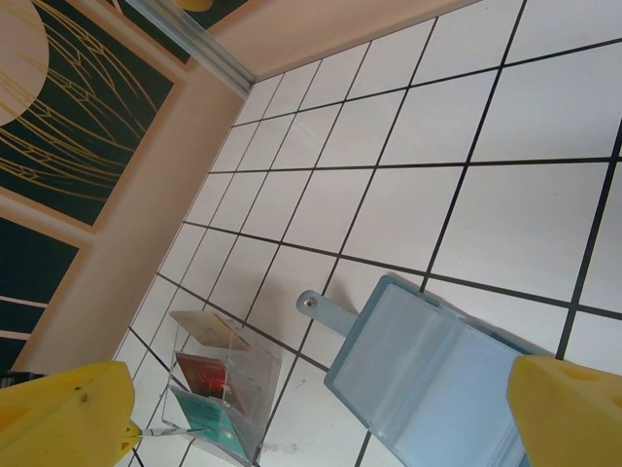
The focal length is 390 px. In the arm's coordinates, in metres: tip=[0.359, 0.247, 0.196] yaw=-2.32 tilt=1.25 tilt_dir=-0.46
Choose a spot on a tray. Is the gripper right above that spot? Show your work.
Tray: at (224, 389)
Going straight down, the gripper lands at: (545, 465)
Offset right in the image ≈ -0.213 m
Offset up in the image ≈ 0.071 m
Image right, in the arm's axes = (cos(yaw), sin(yaw)) = (cos(-2.32), sin(-2.32)) = (-0.681, -0.732)
Image up, in the arm's axes = (-sin(yaw), cos(yaw)) = (0.732, -0.681)
Move = offset right · image right + offset up · image up = -0.213 · (-0.681, -0.732) + 0.071 · (0.732, -0.681) = (0.197, 0.108) m
Target = tip + move = (0.359, 0.247) + (0.197, 0.108) = (0.556, 0.355) m
Distance to move = √(0.197² + 0.108²) = 0.225 m
Lined up (within 0.02 m)? 0.225 ≥ 0.02, so no
